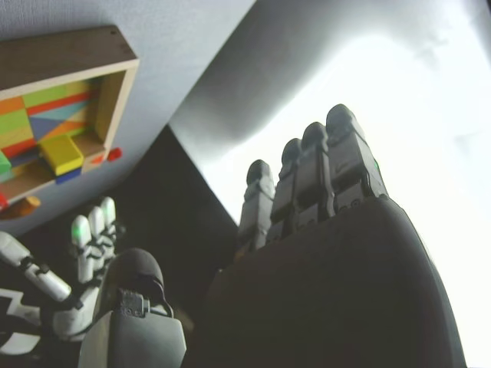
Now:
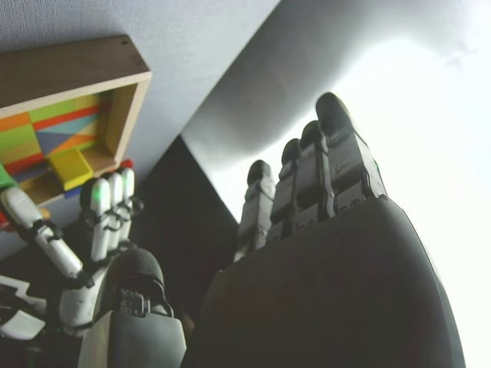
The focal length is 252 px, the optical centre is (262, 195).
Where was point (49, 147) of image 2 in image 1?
[41, 133]
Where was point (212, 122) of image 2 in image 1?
[200, 112]
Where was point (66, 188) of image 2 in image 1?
[57, 173]
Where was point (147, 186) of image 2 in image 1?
[137, 177]
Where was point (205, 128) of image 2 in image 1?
[193, 118]
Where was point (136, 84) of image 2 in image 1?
[125, 71]
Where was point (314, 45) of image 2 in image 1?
[297, 37]
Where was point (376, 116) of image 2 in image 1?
[356, 106]
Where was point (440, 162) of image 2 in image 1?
[416, 149]
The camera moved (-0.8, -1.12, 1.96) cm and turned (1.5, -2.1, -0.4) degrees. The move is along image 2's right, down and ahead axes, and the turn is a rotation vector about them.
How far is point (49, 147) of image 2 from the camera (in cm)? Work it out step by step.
Match in image 1: (41, 133)
Lens distortion: small
Without the rotation = (41, 133) rotated by (-1.5, 2.1, 0.4) degrees = (58, 140)
Disparity in x = 58 - 49 = 9 px, too small to triangulate
Depth ≈ 23.4 cm
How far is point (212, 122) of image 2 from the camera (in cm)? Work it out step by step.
Match in image 1: (200, 112)
Lens distortion: small
Without the rotation = (200, 112) rotated by (-1.5, 2.1, 0.4) degrees = (211, 120)
Disparity in y = 120 - 122 = -2 px, too small to triangulate
Depth ≈ 59.7 cm
